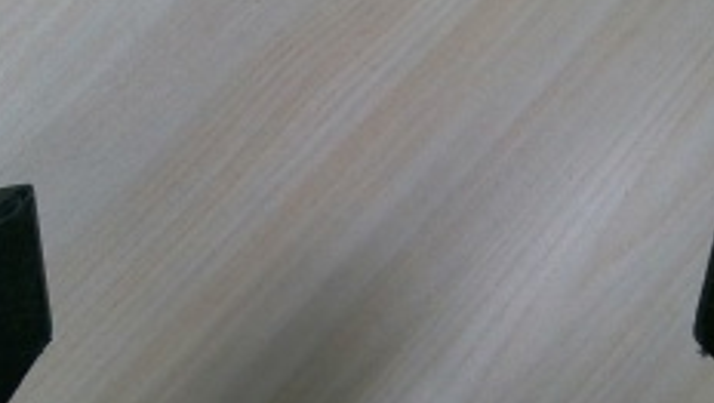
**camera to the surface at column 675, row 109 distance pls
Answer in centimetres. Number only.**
17.8

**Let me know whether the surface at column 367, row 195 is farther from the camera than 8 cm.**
Yes

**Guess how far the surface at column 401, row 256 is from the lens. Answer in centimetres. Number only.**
15.9

